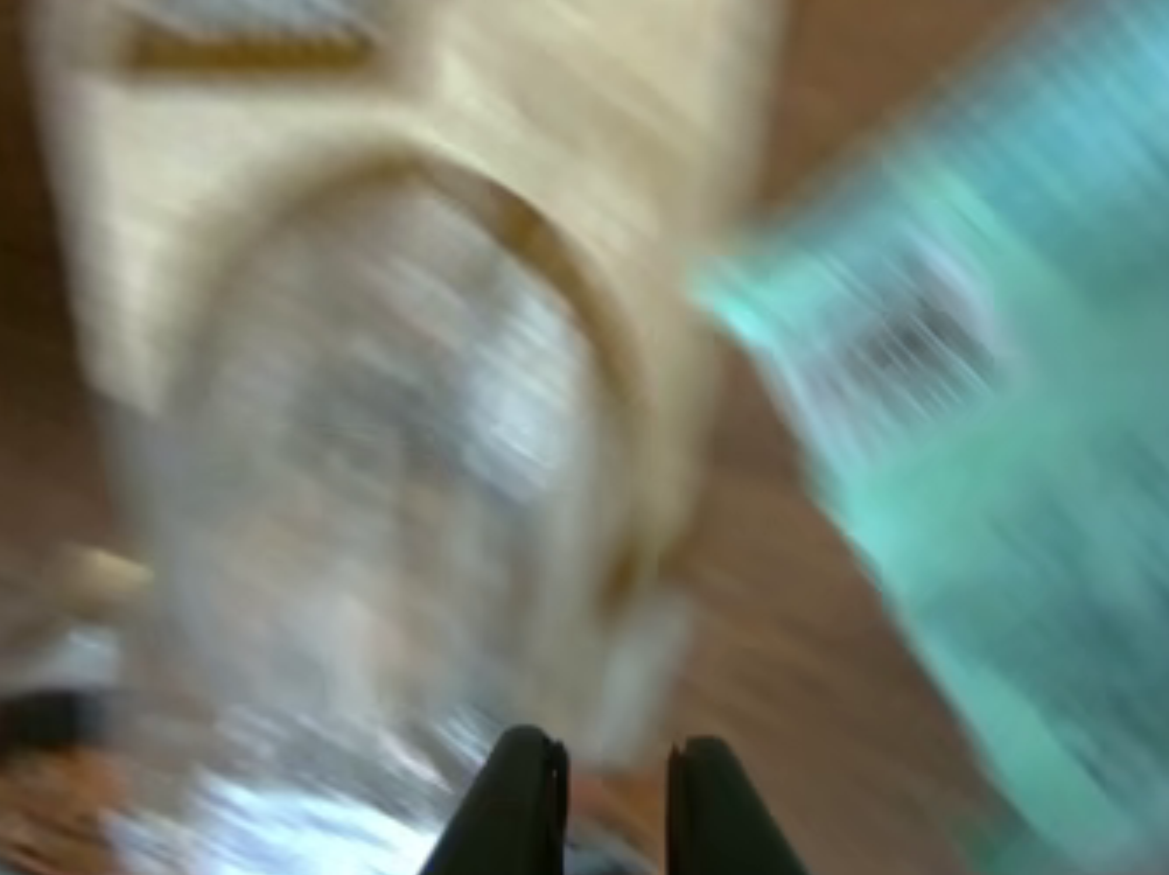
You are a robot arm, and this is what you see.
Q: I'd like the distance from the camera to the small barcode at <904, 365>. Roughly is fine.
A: 14 centimeters
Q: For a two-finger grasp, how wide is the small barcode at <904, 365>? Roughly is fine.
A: 2 centimeters
